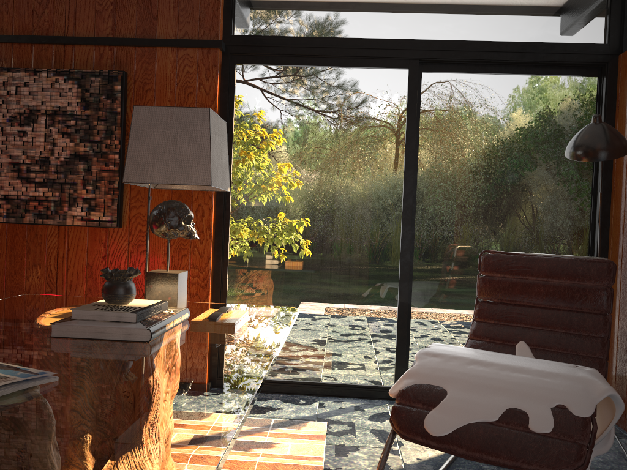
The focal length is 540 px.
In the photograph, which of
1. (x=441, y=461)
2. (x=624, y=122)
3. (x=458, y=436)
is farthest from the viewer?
(x=624, y=122)

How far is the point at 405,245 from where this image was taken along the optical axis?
3.06 metres

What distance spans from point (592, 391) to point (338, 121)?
196 cm

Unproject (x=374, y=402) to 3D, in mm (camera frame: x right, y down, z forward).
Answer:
(338, 931, 3009)

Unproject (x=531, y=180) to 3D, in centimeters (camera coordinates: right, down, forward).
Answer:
(123, -31, 306)

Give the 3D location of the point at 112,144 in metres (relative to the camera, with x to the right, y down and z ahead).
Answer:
(-1.11, -0.50, 3.01)

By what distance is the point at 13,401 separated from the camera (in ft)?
3.19

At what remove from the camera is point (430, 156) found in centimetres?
309

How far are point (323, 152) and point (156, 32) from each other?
115 centimetres

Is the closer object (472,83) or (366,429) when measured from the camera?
(366,429)

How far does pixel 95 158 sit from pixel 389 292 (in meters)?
1.80

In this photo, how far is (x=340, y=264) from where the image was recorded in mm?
3086

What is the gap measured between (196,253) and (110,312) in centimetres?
151

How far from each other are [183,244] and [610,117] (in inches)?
96.7

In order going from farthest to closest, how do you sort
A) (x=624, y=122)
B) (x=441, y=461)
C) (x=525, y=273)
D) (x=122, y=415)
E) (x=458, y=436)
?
(x=624, y=122)
(x=525, y=273)
(x=441, y=461)
(x=458, y=436)
(x=122, y=415)

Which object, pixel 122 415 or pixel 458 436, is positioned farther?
pixel 458 436

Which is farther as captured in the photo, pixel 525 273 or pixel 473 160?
pixel 473 160

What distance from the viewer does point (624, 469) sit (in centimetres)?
228

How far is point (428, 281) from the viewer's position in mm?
3104

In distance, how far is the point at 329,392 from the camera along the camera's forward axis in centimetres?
308

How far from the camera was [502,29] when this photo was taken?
3014mm

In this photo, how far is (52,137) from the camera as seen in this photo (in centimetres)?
302

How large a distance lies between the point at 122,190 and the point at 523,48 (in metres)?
2.36
